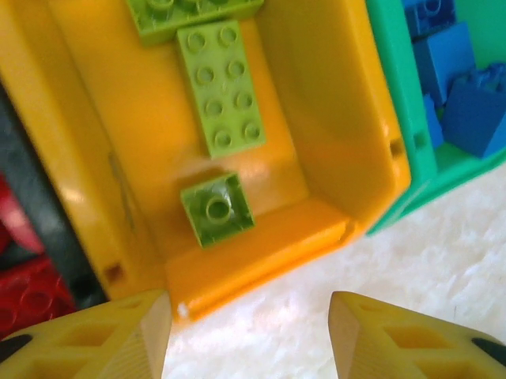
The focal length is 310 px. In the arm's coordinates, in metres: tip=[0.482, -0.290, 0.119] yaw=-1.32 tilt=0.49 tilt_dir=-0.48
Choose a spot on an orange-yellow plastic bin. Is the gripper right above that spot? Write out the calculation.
Orange-yellow plastic bin: pixel (261, 264)
Where the gripper would land: (203, 244)
Offset right in the picture ≈ 0.024 m
Offset up in the picture ≈ -0.006 m
Picture right, in the arm's axes = (cos(yaw), sin(yaw)) = (cos(-1.32), sin(-1.32)) = (0.248, -0.969)
Picture up, in the arm's axes = (-sin(yaw), cos(yaw)) = (0.969, 0.248)
Move = offset right × picture right + offset up × picture up = 0.024 × (0.248, -0.969) + (-0.006) × (0.969, 0.248) = (0.000, -0.025) m
New position = tip + move = (0.482, -0.290) + (0.000, -0.025) = (0.482, -0.315) m
Length of the move = √(0.000² + (-0.025)²) = 0.025 m
Lined up (within 0.02 m)? 0.025 ≥ 0.02, so no
